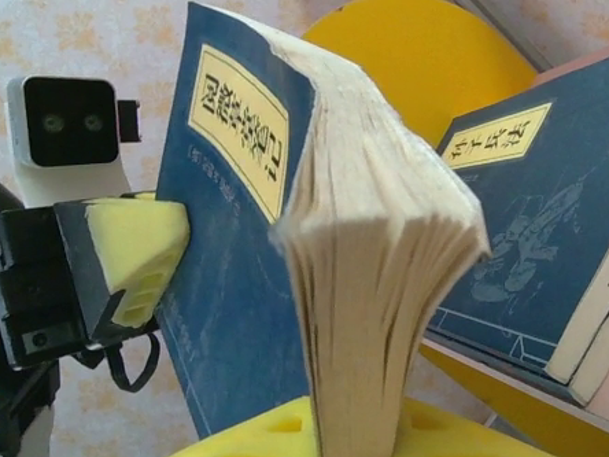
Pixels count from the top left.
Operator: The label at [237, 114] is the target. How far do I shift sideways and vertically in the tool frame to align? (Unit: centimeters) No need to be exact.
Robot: To line the gripper up with the label at [237, 114] in its own frame, it should move 4 cm to the left and 3 cm up.
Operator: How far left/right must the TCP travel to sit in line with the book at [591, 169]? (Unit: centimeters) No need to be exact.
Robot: Roughly 8 cm to the right for the book at [591, 169].
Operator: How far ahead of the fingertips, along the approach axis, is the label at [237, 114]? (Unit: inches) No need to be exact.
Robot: About 4 in.
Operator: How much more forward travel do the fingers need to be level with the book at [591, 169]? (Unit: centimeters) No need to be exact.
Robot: 11 cm or so.
